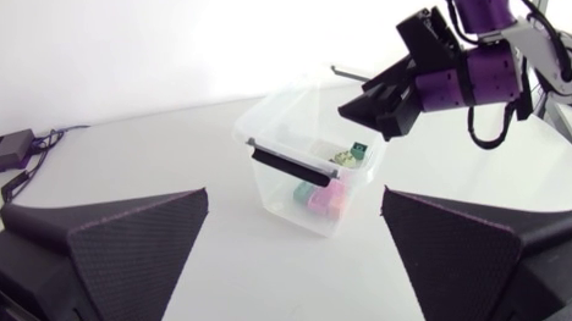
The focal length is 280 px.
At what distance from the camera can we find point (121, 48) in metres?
0.555

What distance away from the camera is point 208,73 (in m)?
0.678

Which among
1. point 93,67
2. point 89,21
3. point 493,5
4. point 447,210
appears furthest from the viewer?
point 93,67

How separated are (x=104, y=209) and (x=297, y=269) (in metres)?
0.375

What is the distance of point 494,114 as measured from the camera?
0.724 m

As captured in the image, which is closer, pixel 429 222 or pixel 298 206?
pixel 429 222

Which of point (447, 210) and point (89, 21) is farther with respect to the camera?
point (89, 21)

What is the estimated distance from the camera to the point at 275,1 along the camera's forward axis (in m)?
0.598

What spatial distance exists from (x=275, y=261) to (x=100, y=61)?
0.619 m

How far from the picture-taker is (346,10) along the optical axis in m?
0.661

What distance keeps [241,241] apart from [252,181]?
133mm

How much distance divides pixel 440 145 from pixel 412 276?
629mm

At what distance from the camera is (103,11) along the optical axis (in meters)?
0.476

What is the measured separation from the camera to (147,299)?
0.214ft

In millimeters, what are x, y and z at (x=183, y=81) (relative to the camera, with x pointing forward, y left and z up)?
(671, 270, 202)

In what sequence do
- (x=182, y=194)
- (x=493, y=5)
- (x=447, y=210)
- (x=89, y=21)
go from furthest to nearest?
(x=89, y=21)
(x=493, y=5)
(x=182, y=194)
(x=447, y=210)

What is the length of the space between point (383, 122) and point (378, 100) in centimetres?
2.5

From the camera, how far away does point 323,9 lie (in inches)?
25.35

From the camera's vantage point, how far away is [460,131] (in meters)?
0.650

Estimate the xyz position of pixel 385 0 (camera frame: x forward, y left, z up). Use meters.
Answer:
(0.666, -0.290, 0.456)

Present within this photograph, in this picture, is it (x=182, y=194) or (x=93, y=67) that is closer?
(x=182, y=194)

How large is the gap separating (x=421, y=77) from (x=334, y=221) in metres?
0.290

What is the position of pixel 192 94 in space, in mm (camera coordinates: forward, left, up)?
(705, 255, 174)
